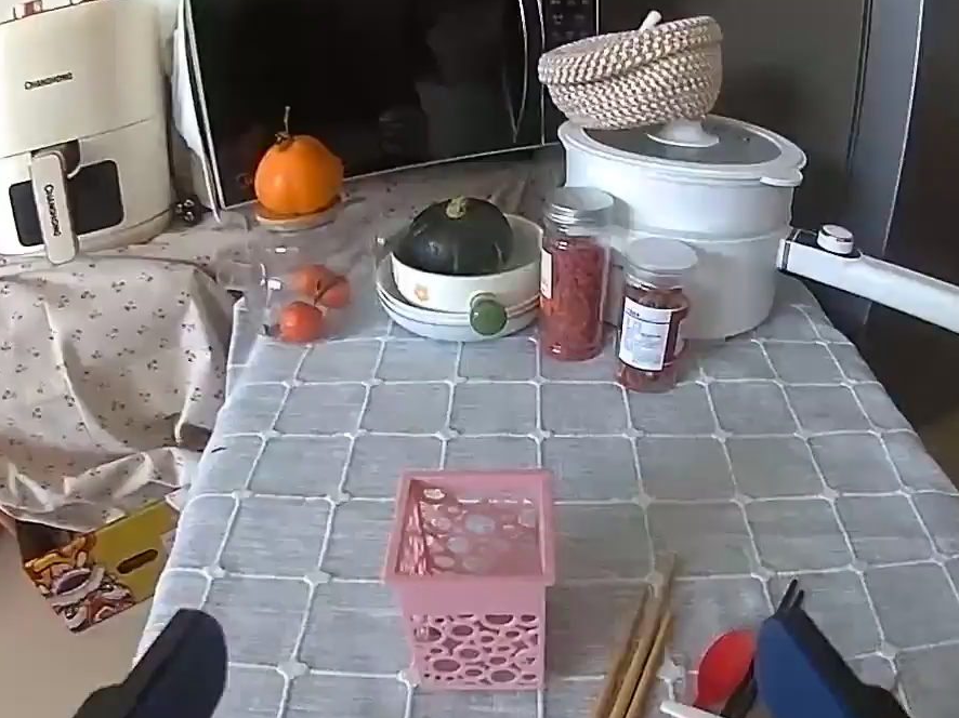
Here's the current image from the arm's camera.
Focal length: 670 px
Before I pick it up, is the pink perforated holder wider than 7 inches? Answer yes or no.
no
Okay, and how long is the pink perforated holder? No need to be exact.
5 inches or so.
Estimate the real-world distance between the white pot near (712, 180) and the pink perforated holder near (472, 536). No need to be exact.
Roughly 13 inches.
